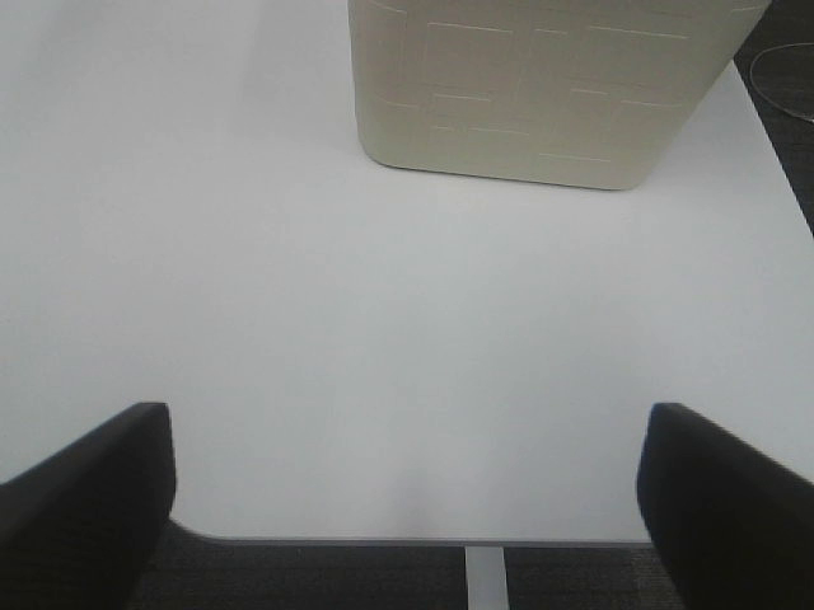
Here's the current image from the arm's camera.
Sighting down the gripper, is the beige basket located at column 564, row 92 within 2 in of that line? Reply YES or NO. NO.
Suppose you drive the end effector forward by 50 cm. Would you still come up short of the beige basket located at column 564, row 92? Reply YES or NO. NO.
